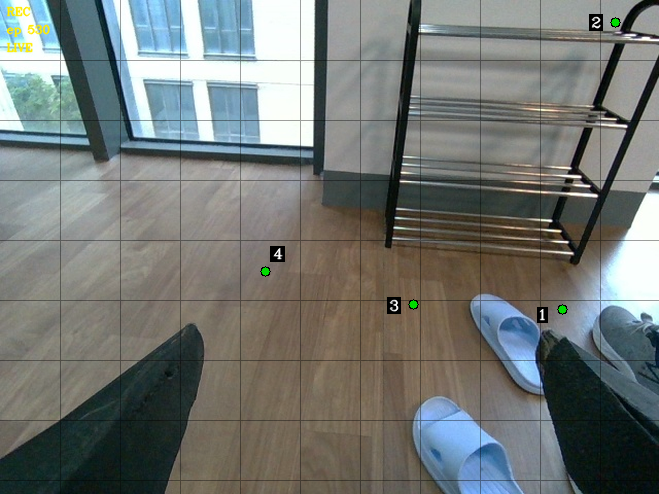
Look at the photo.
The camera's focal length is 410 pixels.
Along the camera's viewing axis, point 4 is 994mm out.
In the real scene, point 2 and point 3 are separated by 794mm, point to point.
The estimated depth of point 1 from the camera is 882mm.
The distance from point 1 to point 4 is 673mm.
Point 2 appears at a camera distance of 931mm.
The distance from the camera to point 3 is 890mm.
